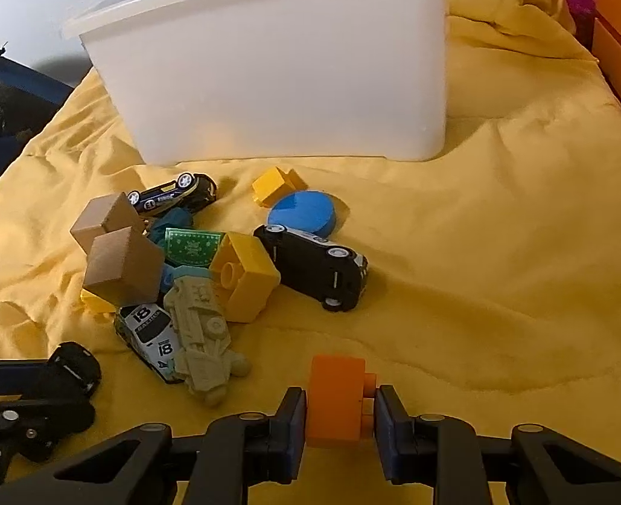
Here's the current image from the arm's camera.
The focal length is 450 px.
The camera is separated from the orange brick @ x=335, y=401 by 13 centimetres.
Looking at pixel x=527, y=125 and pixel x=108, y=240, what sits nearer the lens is pixel x=108, y=240.
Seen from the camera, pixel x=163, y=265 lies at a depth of 23 centimetres.
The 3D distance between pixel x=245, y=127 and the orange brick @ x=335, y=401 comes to 22 centimetres.
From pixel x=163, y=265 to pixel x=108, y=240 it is 3 centimetres.
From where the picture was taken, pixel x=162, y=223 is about 26 centimetres away.
